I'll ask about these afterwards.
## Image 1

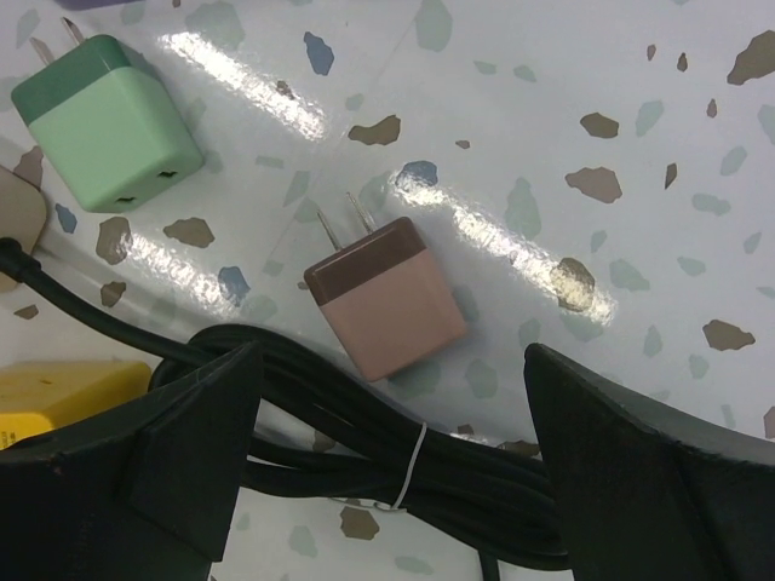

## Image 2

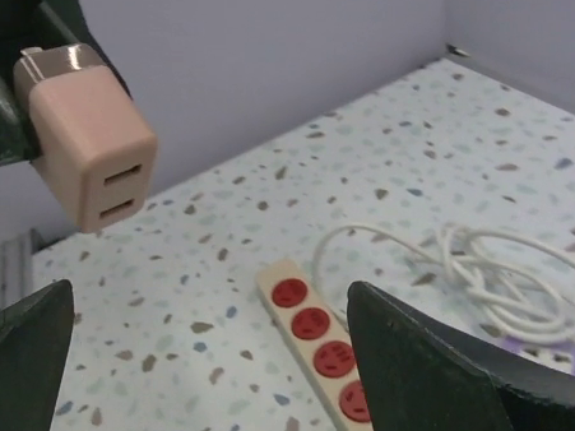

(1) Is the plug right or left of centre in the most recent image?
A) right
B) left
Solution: B
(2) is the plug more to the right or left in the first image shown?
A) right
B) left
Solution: B
